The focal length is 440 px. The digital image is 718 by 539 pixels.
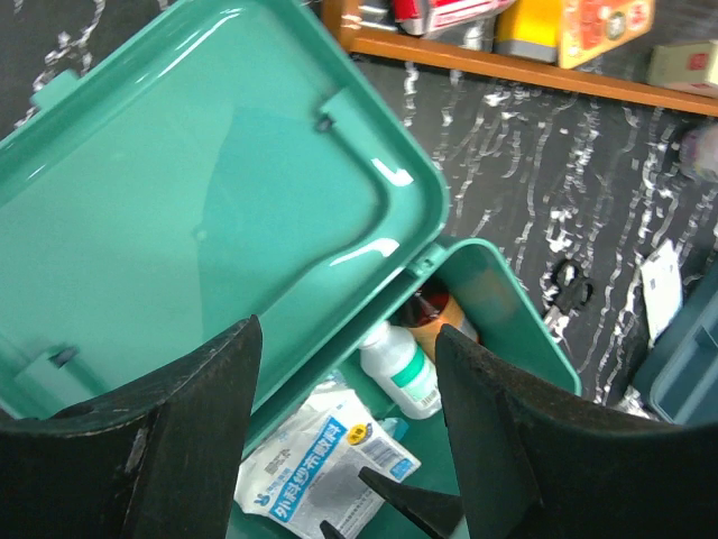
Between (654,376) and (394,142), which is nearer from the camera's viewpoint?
(394,142)

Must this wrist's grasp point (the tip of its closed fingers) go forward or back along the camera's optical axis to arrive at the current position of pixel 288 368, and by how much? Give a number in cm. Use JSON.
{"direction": "forward", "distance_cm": 6.4}

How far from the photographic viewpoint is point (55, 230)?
0.674 feet

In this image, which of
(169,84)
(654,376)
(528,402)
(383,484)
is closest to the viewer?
(528,402)

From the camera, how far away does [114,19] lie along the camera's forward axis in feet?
0.822

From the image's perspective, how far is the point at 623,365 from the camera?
49.4cm

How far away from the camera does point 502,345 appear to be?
13.02 inches

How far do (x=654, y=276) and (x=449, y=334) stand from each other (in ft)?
1.485

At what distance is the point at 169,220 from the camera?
219 millimetres

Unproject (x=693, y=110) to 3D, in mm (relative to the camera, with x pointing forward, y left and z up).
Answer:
(405, -319, 151)

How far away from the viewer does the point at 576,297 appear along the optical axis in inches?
17.28

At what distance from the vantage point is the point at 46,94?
7.23 inches

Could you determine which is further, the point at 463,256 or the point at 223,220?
the point at 463,256

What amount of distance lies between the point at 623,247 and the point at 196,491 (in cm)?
48.3

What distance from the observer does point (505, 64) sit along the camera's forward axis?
0.321 metres

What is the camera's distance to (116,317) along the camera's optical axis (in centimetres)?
21.4

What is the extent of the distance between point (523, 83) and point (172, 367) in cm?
36.7

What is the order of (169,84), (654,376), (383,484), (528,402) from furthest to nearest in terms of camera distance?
(654,376) → (383,484) → (169,84) → (528,402)

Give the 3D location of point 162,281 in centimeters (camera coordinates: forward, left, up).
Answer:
(21.9, 9.4, -0.4)

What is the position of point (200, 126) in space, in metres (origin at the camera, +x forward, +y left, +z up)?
(0.219, 0.075, 0.073)

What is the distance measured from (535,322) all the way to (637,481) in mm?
224

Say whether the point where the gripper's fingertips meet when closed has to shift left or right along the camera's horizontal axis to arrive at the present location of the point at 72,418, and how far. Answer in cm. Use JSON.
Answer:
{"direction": "left", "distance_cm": 3.9}

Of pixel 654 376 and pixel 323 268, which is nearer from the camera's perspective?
pixel 323 268

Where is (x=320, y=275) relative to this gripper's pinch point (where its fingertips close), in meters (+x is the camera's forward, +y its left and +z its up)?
(0.072, 0.014, 0.017)

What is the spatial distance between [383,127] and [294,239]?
7.2 cm

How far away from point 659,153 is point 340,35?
36.4 centimetres

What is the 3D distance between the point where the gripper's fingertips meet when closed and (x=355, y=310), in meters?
0.066
